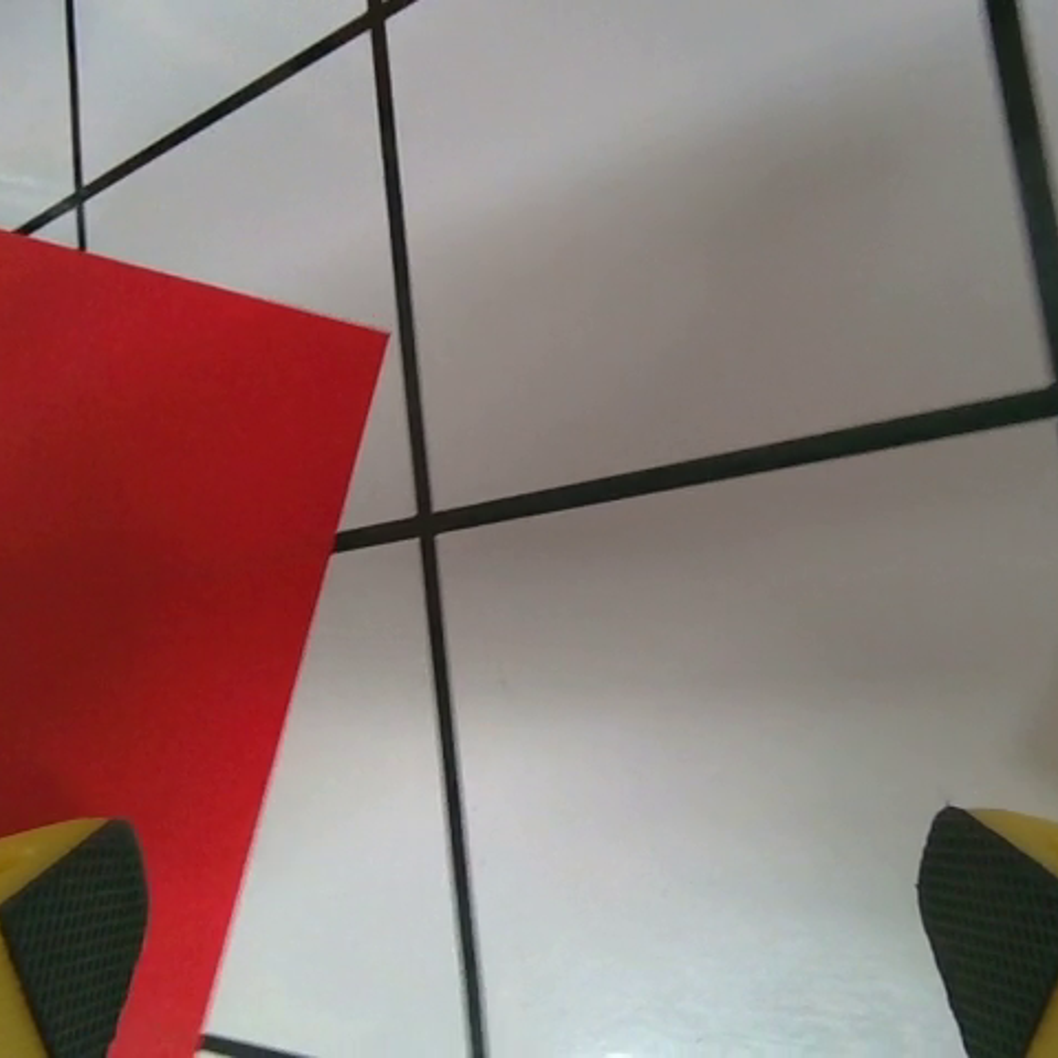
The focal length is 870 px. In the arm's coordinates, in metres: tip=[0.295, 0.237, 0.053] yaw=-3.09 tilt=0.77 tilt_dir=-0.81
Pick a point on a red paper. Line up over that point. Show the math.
Red paper: pixel (124, 452)
Spot straight below the gripper: (688, 790)
Offset right in the image ≈ -0.137 m
Offset up in the image ≈ 0.068 m
Image right, in the arm's axes = (cos(yaw), sin(yaw)) = (cos(-3.09), sin(-3.09)) = (-0.999, -0.052)
Image up, in the arm's axes = (-sin(yaw), cos(yaw)) = (0.052, -0.999)
Move = offset right × image right + offset up × image up = -0.137 × (-0.999, -0.052) + 0.068 × (0.052, -0.999) = (0.140, -0.061) m
Target = tip + move = (0.295, 0.237) + (0.140, -0.061) = (0.435, 0.176) m
Distance to move = √(0.140² + (-0.061)²) = 0.153 m
Lined up already (within 0.02 m)? 0.153 ≥ 0.02, so no
